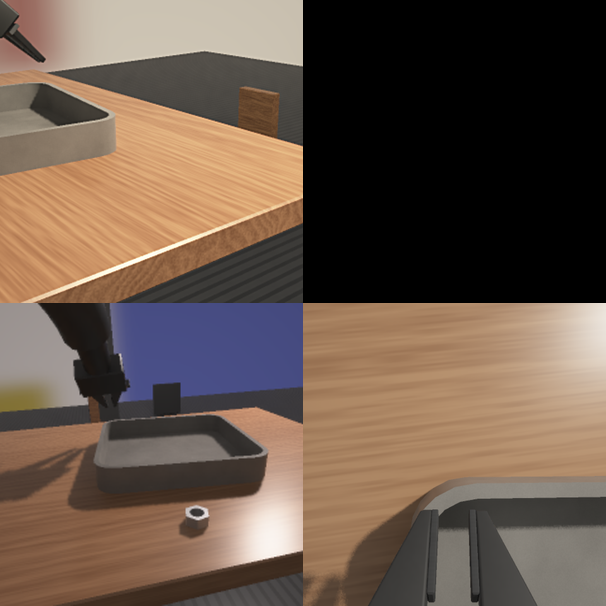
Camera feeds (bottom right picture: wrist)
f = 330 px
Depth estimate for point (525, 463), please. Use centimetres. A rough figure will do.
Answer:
Approximately 20 cm.
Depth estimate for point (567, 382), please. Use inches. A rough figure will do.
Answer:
Looks like 8 in.
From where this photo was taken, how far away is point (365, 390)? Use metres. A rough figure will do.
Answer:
0.19 m, roughly.
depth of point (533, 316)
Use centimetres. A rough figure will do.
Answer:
Looks like 20 cm.
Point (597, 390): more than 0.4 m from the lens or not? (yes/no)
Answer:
No
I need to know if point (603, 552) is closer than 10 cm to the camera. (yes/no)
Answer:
No
